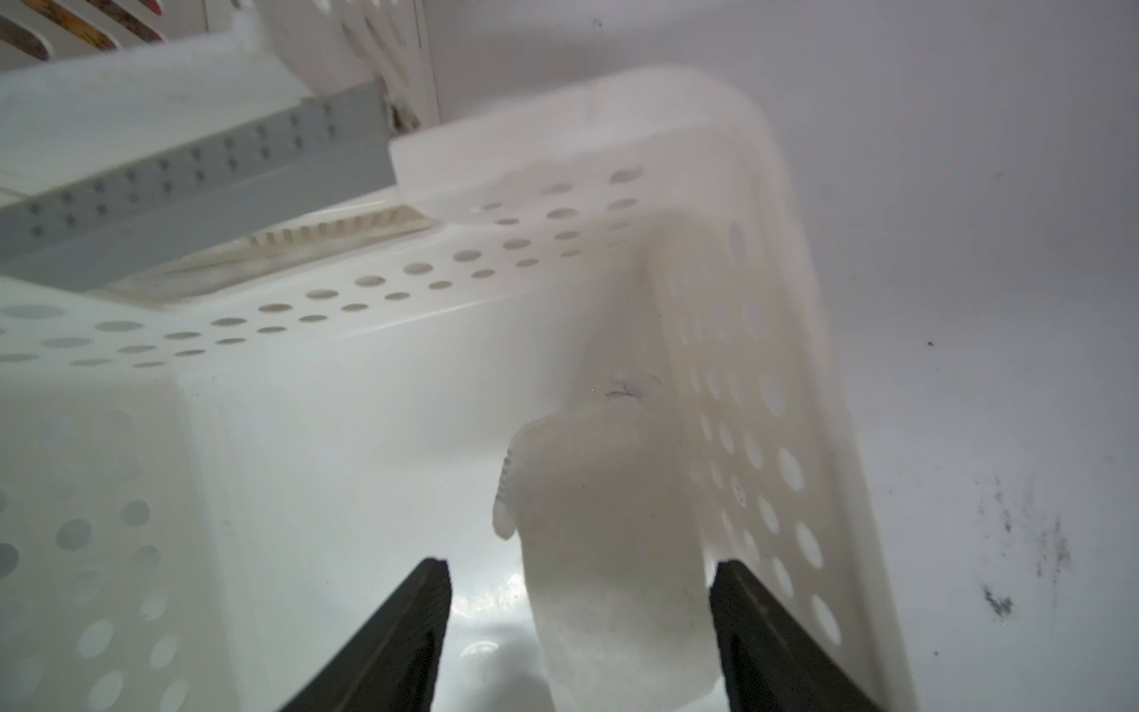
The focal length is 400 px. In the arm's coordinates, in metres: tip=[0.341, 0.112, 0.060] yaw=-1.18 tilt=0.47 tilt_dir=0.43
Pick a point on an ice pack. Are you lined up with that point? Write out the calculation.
Ice pack: at (609, 556)
Where the gripper would land: (576, 568)
Error right in the picture ≈ 0.009 m
Error up in the picture ≈ 0.003 m
Picture right, in the arm's axes = (cos(yaw), sin(yaw)) = (cos(-1.18), sin(-1.18)) = (0.381, -0.925)
Picture up, in the arm's axes = (-sin(yaw), cos(yaw)) = (0.925, 0.381)
Move = error right × picture right + error up × picture up = 0.009 × (0.381, -0.925) + 0.003 × (0.925, 0.381) = (0.006, -0.007) m
Goal = tip + move = (0.341, 0.112) + (0.006, -0.007) = (0.347, 0.105) m
Length of the move = √(0.006² + (-0.007)²) = 0.009 m
Lined up (within 0.02 m)? 0.009 < 0.02, so yes
